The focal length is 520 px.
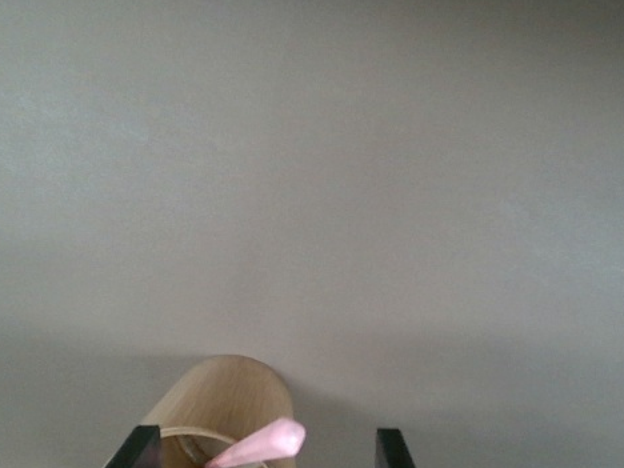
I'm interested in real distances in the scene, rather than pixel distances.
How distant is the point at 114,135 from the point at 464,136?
21.8 cm

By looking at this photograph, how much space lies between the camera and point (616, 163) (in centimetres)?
32.8

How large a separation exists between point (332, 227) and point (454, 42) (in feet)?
0.448

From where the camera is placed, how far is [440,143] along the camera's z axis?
325 millimetres

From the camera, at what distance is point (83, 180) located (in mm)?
321

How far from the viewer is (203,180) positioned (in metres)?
0.323

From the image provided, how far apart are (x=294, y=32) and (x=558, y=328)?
250 mm

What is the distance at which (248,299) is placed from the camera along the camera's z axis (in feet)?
1.063

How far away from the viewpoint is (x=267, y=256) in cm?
32.4

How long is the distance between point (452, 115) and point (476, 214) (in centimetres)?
6.3

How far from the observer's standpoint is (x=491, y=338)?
0.327 meters

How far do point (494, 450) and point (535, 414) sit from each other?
0.117 ft

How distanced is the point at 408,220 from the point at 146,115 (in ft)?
0.576

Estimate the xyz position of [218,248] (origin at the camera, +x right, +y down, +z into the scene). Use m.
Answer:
(-0.059, 0.009, 0.323)

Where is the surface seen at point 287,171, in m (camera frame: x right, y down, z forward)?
(-0.015, -0.039, 0.324)

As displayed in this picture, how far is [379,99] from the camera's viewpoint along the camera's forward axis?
0.324 m

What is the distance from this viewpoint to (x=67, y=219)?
1.054ft

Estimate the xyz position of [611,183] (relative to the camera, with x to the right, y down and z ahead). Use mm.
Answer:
(189, -32, 328)
